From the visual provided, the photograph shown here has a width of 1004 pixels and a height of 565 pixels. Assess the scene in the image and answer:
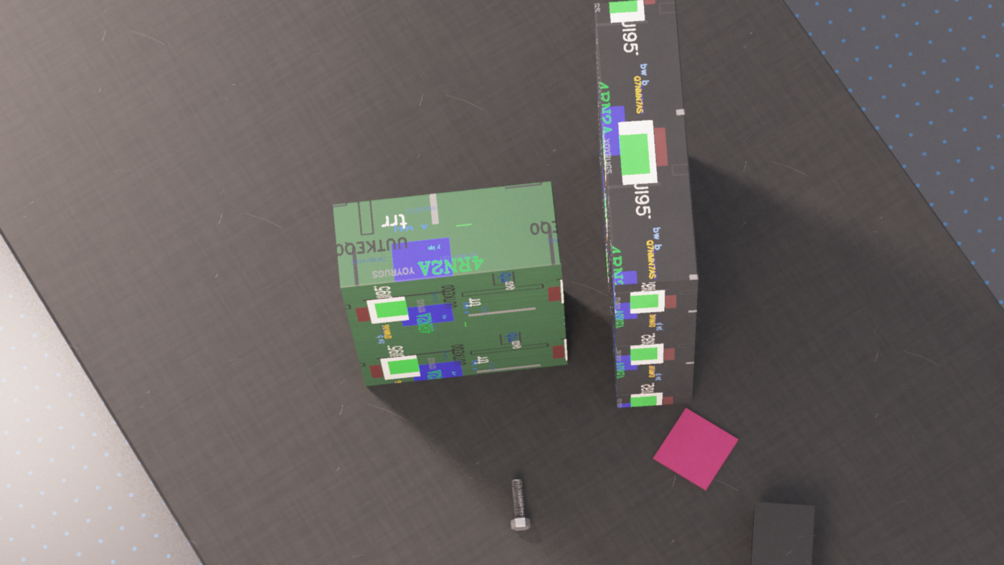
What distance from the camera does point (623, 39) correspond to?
2.423 metres

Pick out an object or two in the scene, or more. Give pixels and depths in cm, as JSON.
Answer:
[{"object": "tile", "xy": [695, 449], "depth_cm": 262.8}, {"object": "bolt", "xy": [518, 507], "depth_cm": 261.2}]

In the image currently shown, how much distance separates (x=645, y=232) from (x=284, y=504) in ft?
1.367

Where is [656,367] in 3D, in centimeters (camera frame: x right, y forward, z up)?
(11.3, 255.1, -6.2)

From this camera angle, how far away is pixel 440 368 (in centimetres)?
263.2

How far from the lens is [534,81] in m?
2.732

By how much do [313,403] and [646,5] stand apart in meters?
0.438

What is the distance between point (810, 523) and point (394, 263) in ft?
1.271

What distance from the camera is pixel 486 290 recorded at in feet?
8.104

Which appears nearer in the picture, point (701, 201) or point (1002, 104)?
point (701, 201)

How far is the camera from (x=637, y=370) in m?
2.555

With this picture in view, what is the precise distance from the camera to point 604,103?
2.408 metres

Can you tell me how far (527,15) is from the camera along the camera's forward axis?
9.022 feet

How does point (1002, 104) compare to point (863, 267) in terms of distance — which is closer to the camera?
point (863, 267)

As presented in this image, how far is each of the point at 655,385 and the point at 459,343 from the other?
0.493ft

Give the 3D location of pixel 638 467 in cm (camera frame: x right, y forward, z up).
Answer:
(10.3, 262.8, -14.0)

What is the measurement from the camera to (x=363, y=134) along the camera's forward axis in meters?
2.723

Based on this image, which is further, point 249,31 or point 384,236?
point 249,31
